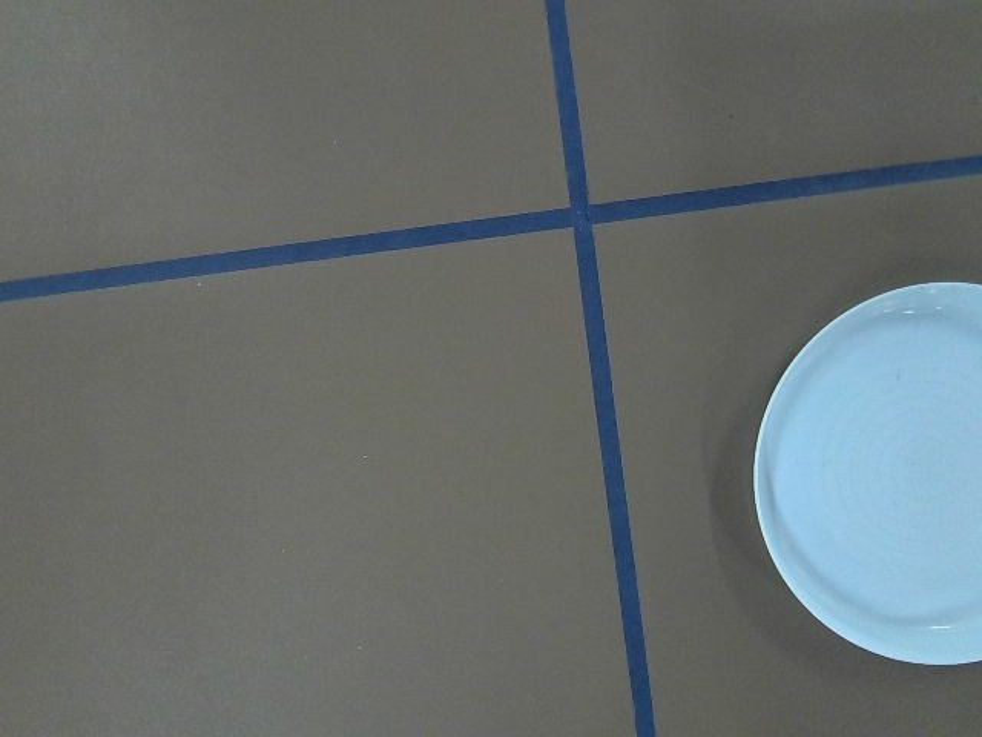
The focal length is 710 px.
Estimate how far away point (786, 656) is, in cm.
36.5
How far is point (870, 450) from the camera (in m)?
0.35
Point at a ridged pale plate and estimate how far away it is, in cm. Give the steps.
Pixel: (884, 478)
Endpoints: (867, 300), (867, 650)
Size in the image = 650 - 300 = 350 px
Real size ≈ 17.7 cm
Distance from the camera = focal length · real size / size in the image = 710 · 17.7 / 350 = 35.9 cm
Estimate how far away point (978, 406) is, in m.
0.35
